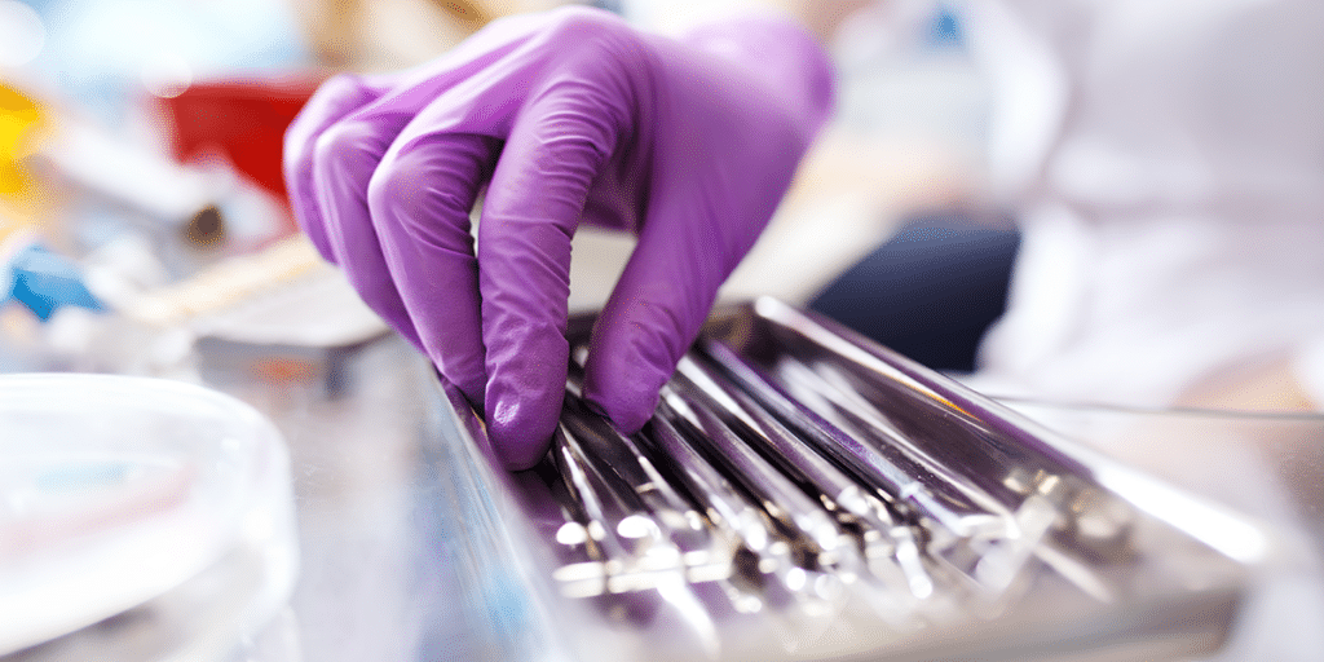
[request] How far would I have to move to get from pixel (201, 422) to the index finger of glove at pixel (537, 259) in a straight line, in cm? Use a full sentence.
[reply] The segment joining pixel (201, 422) and the index finger of glove at pixel (537, 259) has a length of 7.5 cm.
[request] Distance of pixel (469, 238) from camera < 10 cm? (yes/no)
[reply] No.
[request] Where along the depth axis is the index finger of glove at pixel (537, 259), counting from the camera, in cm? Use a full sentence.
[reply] The distance between the lens and the index finger of glove at pixel (537, 259) is 18.9 cm.
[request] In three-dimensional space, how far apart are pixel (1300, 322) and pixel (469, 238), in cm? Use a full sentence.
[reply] The distance separating pixel (1300, 322) and pixel (469, 238) is roughly 25.0 cm.
